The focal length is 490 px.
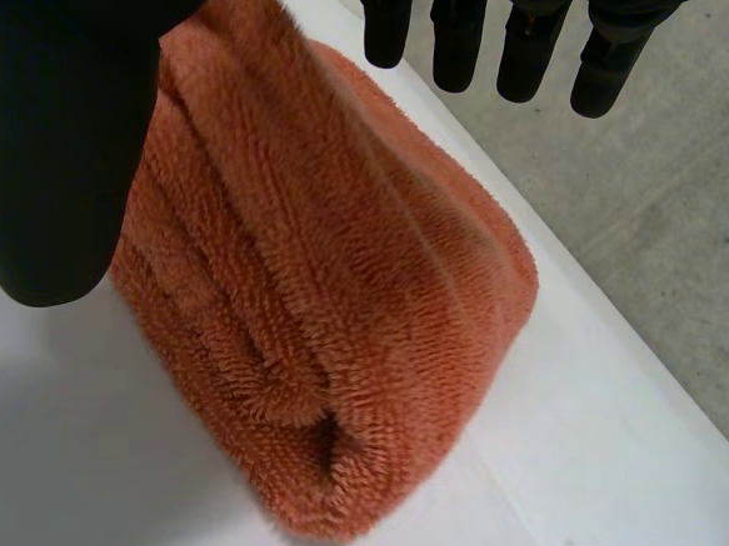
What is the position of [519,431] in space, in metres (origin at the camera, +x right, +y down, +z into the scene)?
(0.071, 0.073, 0.226)

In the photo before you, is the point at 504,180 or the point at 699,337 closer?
the point at 699,337

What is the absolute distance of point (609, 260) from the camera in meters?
0.67

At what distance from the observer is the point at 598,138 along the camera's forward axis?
2.254ft

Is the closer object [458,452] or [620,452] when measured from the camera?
[458,452]

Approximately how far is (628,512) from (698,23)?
2.127 feet

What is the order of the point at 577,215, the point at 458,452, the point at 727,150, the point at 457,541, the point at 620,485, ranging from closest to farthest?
the point at 457,541 → the point at 458,452 → the point at 620,485 → the point at 727,150 → the point at 577,215

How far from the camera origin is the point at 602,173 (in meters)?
0.68

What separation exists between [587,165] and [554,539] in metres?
0.62

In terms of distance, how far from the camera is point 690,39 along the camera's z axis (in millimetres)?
624

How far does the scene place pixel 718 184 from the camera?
1.964ft

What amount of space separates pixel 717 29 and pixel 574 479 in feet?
2.13

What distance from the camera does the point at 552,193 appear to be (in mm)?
724

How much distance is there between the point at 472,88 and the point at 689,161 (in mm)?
347

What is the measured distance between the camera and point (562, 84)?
0.72 m

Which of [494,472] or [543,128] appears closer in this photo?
[494,472]

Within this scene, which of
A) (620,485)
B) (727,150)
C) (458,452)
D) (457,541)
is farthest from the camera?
(727,150)

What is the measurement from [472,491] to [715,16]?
0.71 m

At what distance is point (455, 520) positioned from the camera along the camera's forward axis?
16.2 centimetres

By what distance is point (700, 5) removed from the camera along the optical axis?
24.36 inches

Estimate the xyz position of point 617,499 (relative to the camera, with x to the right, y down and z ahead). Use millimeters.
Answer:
(128, 115, 249)

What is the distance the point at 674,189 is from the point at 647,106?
11.9 centimetres

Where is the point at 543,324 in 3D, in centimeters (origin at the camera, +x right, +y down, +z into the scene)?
(13.0, 3.7, 35.7)
